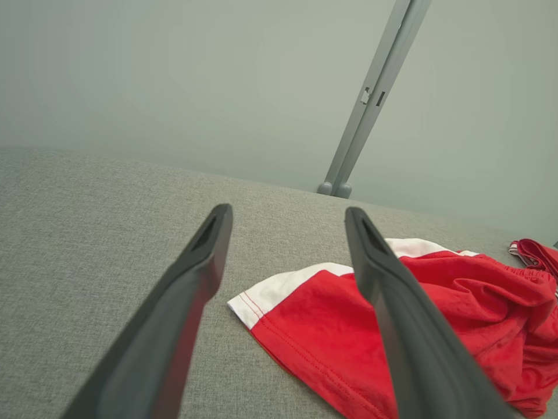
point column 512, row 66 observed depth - 56.7 centimeters
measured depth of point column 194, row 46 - 49.1 centimeters
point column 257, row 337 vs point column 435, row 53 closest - point column 257, row 337
